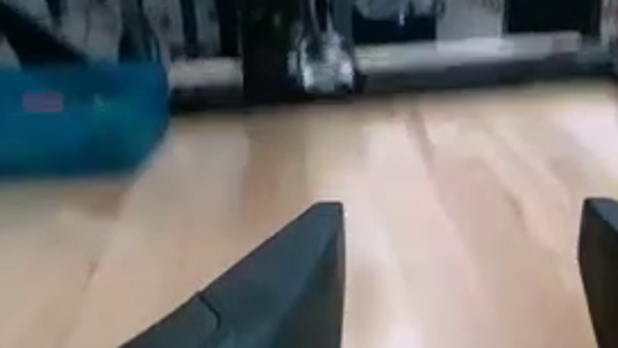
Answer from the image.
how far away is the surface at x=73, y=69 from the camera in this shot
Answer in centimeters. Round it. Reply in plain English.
From where the picture was taken, the surface at x=73, y=69 is about 73 centimeters away.
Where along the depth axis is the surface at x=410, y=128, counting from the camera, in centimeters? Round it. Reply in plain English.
The camera sees the surface at x=410, y=128 at a depth of 67 centimeters.
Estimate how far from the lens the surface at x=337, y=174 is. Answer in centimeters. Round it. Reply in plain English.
Looking through the camera, the surface at x=337, y=174 is about 59 centimeters away.
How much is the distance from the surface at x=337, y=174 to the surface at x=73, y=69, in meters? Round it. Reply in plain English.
The Euclidean distance from the surface at x=337, y=174 to the surface at x=73, y=69 measures 0.30 meters.
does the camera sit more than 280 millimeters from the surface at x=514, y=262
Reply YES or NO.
YES
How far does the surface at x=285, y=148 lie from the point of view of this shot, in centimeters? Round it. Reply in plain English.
The surface at x=285, y=148 has a depth from the camera of 65 centimeters.
